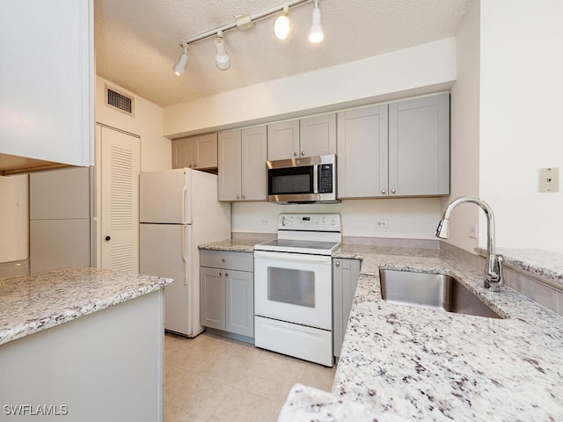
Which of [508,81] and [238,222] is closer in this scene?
[508,81]

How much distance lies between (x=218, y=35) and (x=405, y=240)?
7.56 ft

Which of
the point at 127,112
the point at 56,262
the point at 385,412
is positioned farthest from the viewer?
the point at 127,112

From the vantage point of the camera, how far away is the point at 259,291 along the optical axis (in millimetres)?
2117

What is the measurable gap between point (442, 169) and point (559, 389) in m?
1.71

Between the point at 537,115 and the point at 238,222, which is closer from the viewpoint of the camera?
the point at 537,115

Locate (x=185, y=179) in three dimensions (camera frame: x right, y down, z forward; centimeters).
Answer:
(-95, -31, 225)

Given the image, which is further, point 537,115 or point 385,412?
point 537,115

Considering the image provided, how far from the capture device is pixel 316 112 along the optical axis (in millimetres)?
2189

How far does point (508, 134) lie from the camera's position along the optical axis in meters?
1.22

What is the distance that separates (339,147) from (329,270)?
3.66ft

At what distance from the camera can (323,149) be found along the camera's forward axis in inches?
85.7

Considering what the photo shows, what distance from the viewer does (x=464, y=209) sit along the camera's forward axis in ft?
4.91

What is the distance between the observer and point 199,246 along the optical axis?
2.36 m

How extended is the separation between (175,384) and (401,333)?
1805 mm

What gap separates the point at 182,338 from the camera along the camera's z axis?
2.30 m

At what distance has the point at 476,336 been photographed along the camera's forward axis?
2.07 ft

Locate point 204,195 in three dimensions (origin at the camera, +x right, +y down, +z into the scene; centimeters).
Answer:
(-83, -17, 246)

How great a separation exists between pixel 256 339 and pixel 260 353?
12cm

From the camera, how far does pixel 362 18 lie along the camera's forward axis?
1.54m

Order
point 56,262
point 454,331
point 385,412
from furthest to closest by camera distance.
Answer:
point 56,262
point 454,331
point 385,412

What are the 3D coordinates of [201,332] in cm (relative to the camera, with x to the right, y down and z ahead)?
(-84, 128, 241)

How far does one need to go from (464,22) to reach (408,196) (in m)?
1.22
